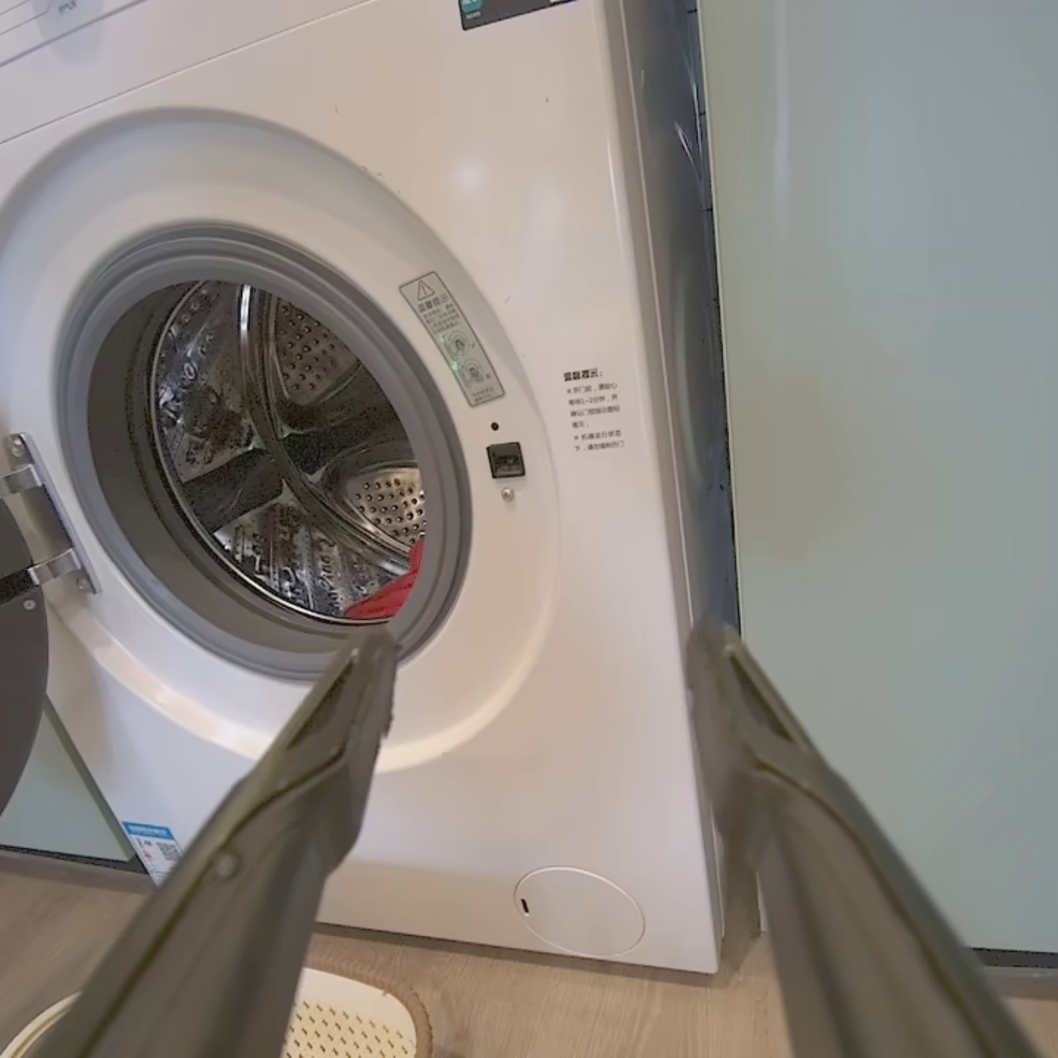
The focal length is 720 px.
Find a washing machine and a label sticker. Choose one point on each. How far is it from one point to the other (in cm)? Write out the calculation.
Washing machine: pixel (265, 247), depth ≈ 43.2 cm
Label sticker: pixel (435, 306), depth ≈ 42.2 cm
Gap in the image plane ≈ 11.2 cm
Depth gap = 43.2 - 42.2 = 1.0 cm
Straight-line distance = √(gap in the image plane² + depth gap²) = √(11.2² + 1.0²) = 11.2 cm
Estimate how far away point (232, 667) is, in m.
0.607
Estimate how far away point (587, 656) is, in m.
0.480
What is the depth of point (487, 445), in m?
0.454
